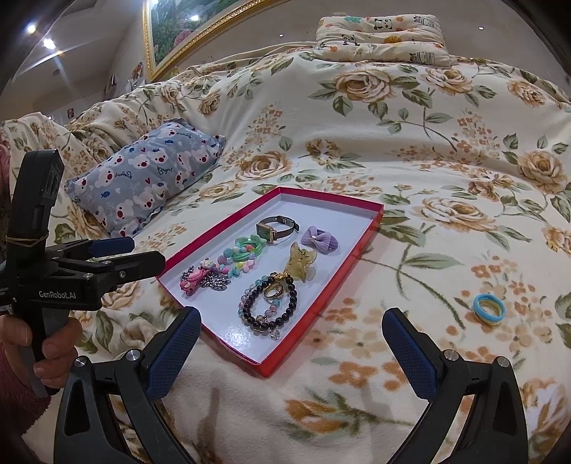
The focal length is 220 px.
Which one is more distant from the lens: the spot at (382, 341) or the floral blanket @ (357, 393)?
The spot at (382, 341) is further away.

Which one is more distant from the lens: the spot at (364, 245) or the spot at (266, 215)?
The spot at (266, 215) is further away.

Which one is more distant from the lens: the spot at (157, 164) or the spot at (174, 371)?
The spot at (157, 164) is further away.

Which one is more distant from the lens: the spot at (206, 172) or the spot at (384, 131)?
The spot at (206, 172) is further away.

